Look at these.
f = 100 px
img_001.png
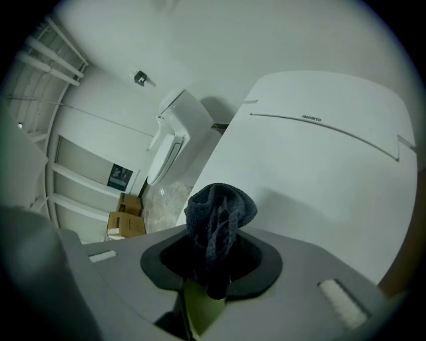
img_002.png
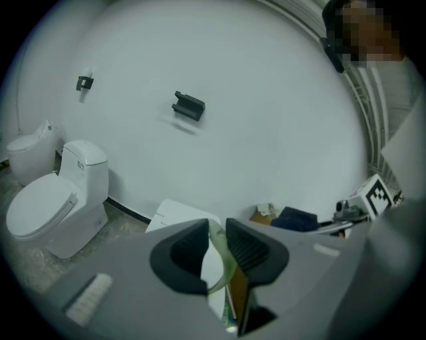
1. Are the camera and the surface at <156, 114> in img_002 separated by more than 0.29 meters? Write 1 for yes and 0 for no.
1
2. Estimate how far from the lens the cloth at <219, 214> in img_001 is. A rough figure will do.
Around 0.09 meters.
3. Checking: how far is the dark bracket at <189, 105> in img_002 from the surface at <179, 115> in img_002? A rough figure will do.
Looks like 0.09 meters.
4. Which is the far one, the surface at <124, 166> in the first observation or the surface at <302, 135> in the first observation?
It's the surface at <124, 166> in the first observation.
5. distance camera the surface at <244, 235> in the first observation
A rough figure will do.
Depth: 0.07 meters.
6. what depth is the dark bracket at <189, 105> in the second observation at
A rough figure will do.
I'd estimate 0.52 meters.
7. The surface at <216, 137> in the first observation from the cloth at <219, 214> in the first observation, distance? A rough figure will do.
Best guess: 0.79 meters.
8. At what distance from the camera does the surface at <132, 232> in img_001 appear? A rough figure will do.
Around 1.17 meters.
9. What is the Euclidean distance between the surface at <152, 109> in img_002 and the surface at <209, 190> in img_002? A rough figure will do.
They're about 0.68 meters apart.
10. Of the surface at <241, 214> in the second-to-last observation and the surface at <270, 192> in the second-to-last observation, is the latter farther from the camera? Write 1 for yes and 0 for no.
1
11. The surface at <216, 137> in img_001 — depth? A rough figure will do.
About 0.81 meters from the camera.
